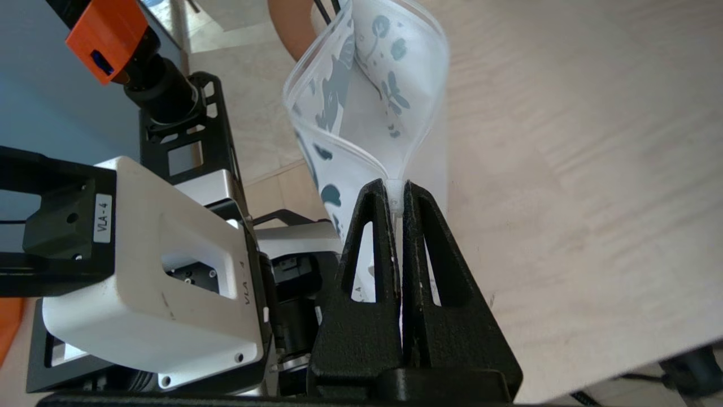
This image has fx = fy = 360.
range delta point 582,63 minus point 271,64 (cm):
-136.6
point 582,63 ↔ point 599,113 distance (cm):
5.7
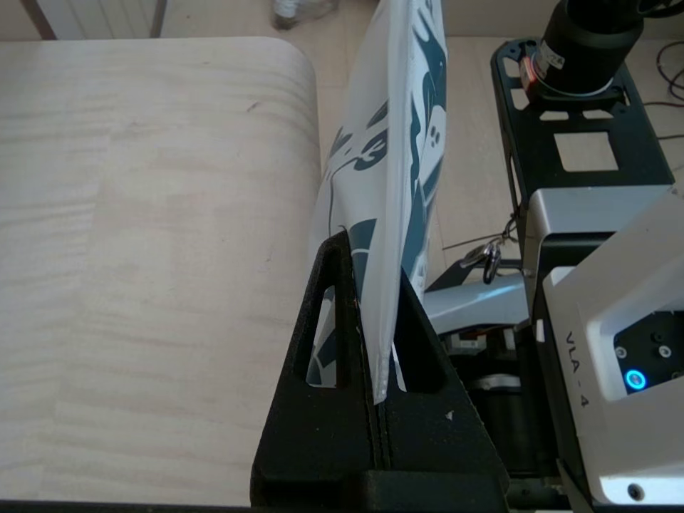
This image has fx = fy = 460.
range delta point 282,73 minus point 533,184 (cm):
-16.6
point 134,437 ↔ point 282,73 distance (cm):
23.9
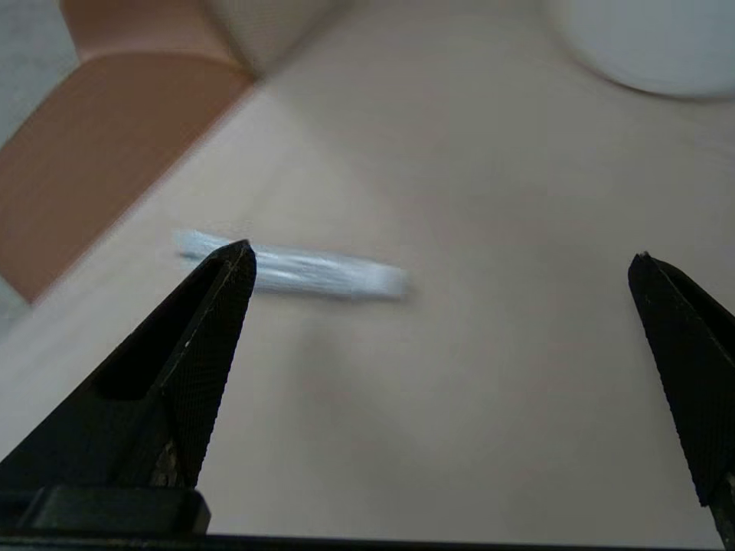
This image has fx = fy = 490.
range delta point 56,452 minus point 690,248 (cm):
-9.1
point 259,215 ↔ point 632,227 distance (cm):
14.7
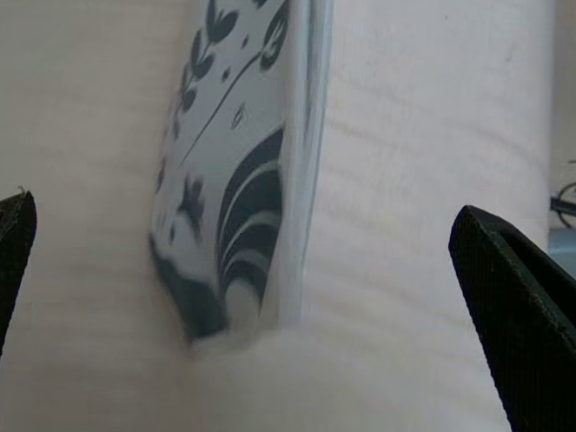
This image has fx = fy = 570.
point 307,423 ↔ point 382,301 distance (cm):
4.5
